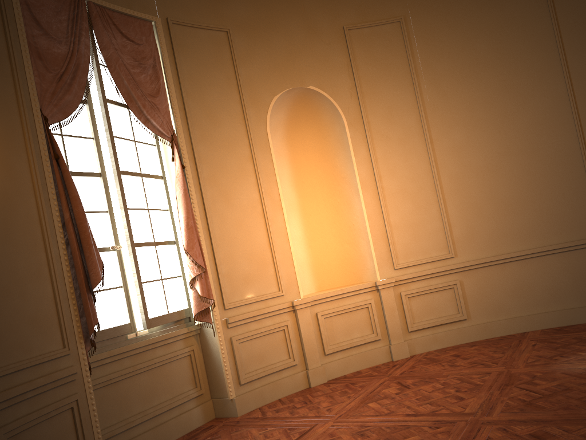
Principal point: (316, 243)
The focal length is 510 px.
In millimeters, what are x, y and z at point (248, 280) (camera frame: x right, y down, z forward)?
(-667, 361, 4954)

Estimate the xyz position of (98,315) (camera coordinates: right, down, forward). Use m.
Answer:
(-1.70, 0.56, 3.94)

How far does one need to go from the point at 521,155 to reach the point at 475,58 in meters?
1.22

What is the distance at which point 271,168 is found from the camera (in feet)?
17.4

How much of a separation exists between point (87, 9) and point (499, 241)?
15.3ft

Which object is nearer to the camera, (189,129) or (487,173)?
(189,129)

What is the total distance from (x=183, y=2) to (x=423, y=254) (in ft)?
11.9

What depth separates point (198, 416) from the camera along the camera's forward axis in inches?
179

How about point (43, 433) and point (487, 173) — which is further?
point (487, 173)

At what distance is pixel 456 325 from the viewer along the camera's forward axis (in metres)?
5.72

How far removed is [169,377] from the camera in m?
4.41

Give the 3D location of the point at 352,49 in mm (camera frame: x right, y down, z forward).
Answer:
(408, -2206, 5779)

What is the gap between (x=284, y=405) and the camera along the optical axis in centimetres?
465

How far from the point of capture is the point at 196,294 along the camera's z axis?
15.0ft

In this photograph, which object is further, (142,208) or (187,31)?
(187,31)

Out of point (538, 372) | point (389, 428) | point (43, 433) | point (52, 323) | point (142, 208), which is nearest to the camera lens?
point (43, 433)

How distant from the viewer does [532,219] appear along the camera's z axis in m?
5.62

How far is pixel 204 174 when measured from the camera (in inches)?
190

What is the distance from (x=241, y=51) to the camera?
531cm

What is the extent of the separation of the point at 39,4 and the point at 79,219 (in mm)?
1632

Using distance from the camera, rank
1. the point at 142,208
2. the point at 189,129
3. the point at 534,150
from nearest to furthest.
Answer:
the point at 142,208 → the point at 189,129 → the point at 534,150

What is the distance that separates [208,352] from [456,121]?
12.1 ft

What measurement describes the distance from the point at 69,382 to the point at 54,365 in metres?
0.17
